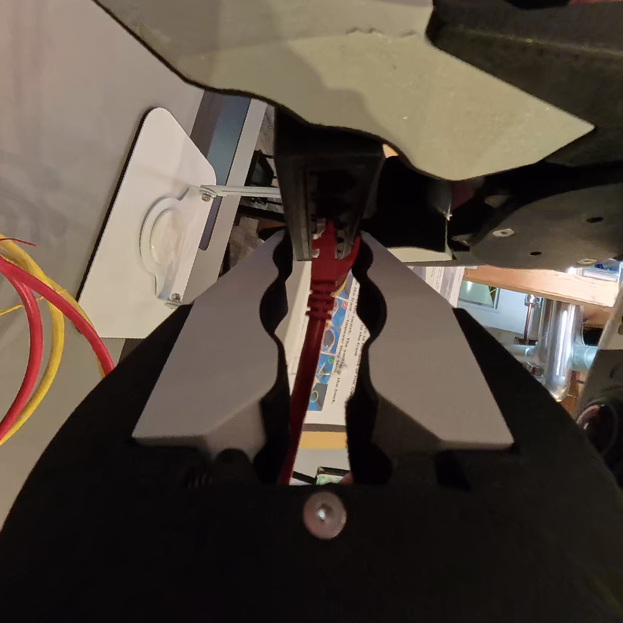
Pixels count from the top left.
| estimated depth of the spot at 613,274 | 99 inches |
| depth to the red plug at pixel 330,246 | 4 inches |
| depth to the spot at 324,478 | 84 inches |
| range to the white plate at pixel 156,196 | 14 inches |
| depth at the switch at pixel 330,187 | 3 inches |
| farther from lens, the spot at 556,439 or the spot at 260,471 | the spot at 260,471 |
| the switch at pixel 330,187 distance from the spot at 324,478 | 89 inches |
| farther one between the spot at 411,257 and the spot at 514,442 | the spot at 411,257 |
